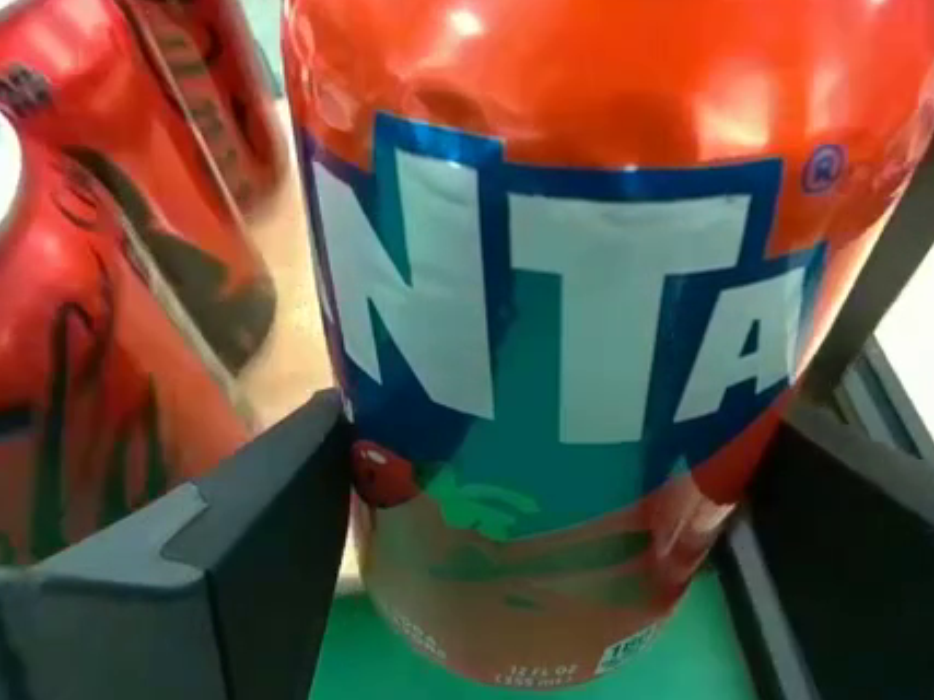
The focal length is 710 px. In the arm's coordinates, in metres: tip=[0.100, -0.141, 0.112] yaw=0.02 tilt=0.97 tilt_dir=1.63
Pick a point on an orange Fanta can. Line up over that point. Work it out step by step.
Orange Fanta can: pixel (609, 270)
Going straight down, the gripper lands at: (564, 428)
Error right in the picture ≈ 0.003 m
Error up in the picture ≈ -0.012 m (measured parallel to the ground, though from here the point appears above the landing spot)
Picture right, in the arm's axes = (cos(yaw), sin(yaw)) = (cos(0.02), sin(0.02)) = (1.000, 0.020)
Picture up, in the arm's axes = (-sin(yaw), cos(yaw)) = (-0.020, 1.000)
Move = error right × picture right + error up × picture up = 0.003 × (1.000, 0.020) + (-0.012) × (-0.020, 1.000) = (0.003, -0.012) m
New position = tip + move = (0.100, -0.141) + (0.003, -0.012) = (0.103, -0.153) m
Length of the move = √(0.003² + (-0.012)²) = 0.012 m
Already lined up (within 0.02 m)? 0.012 < 0.02, so yes
